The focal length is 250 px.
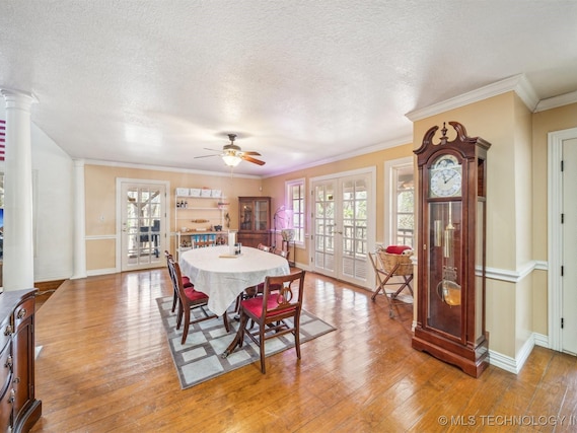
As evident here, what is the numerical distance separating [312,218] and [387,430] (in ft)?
13.7

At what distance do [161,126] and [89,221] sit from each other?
3.58 metres

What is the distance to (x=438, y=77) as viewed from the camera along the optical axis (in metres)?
1.97

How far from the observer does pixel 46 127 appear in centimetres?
343

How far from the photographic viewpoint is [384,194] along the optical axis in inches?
156

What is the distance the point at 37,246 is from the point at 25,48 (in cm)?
472

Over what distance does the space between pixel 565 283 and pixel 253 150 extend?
14.1 feet

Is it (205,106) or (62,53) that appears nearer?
(62,53)

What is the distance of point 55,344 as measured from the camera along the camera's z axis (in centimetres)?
261

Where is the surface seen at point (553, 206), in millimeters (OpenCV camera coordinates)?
(2547, -98, 2279)

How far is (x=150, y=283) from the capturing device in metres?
4.76

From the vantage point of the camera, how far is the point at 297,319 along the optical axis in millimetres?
2338

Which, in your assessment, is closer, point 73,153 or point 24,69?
point 24,69

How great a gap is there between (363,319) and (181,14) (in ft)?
10.9

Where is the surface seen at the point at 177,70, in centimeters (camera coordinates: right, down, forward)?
(-85, -113, 196)

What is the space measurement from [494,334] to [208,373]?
2.50 metres

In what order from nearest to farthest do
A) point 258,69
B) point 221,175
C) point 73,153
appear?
point 258,69, point 73,153, point 221,175

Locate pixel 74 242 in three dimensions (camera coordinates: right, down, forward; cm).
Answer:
(-425, 52, 517)

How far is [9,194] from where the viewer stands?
2233 millimetres

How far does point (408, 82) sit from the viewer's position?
205 centimetres

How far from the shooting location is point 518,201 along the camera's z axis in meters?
2.09

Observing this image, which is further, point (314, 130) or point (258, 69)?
point (314, 130)

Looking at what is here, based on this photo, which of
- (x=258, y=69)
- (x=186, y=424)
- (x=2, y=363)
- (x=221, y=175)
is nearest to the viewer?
(x=2, y=363)
